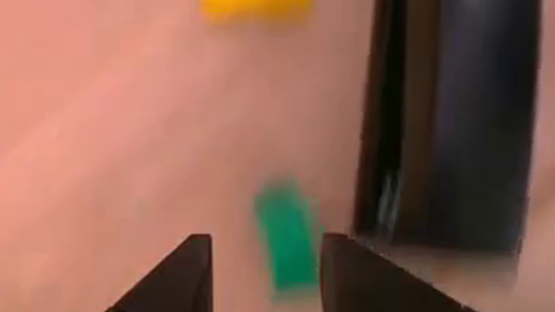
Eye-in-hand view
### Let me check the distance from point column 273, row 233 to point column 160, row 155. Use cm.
5.0 cm

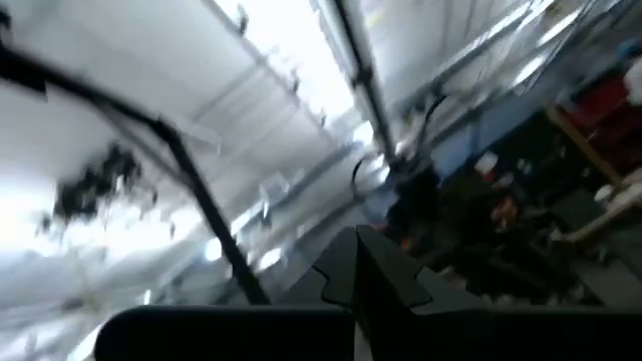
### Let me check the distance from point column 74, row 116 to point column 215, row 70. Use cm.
98.0 cm

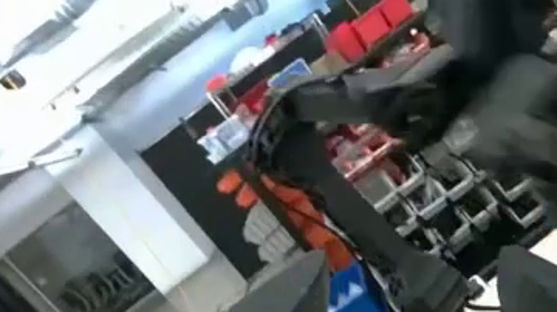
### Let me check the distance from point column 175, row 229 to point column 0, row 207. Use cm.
149.2 cm

